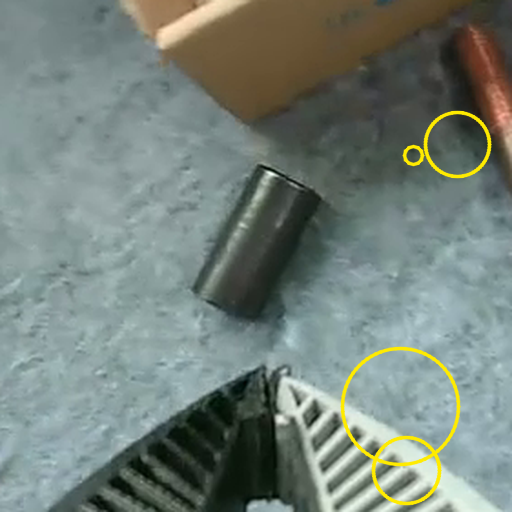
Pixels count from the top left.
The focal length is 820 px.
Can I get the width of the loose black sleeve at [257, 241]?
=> 18 mm
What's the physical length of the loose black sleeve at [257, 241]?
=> 34 mm
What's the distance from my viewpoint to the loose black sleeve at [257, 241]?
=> 190 mm
